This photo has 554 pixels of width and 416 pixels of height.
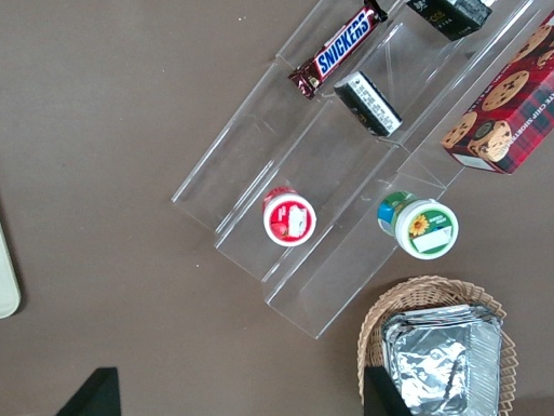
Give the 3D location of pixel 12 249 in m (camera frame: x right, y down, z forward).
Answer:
(-0.368, 0.057, 0.593)

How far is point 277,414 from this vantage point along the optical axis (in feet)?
2.194

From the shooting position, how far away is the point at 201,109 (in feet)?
1.891

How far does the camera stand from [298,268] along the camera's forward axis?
57.2 cm

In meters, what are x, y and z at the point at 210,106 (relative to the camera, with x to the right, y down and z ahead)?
(-0.090, -0.136, 0.577)

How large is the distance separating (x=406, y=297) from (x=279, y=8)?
43.6 centimetres

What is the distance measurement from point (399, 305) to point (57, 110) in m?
0.544

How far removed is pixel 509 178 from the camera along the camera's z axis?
24.48 inches

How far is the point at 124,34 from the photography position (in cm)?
55.2

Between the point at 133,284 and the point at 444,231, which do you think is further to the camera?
the point at 133,284

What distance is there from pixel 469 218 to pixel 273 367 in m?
0.368

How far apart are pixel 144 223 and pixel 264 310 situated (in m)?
0.217

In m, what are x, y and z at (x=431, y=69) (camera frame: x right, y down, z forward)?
(0.204, -0.183, 0.578)

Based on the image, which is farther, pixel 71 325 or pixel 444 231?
pixel 71 325

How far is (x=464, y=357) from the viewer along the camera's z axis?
2.036 feet

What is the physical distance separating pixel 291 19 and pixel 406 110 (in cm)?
19.3

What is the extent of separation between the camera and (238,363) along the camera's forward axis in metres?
0.649

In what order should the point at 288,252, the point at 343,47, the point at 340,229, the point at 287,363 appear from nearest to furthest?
the point at 343,47, the point at 288,252, the point at 340,229, the point at 287,363

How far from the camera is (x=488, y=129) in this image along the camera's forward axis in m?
0.382

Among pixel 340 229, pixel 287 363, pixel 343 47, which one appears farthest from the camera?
pixel 287 363

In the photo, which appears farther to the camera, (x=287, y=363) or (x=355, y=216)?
(x=287, y=363)

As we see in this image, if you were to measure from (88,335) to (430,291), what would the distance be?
0.507m

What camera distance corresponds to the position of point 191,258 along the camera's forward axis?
2.014 ft
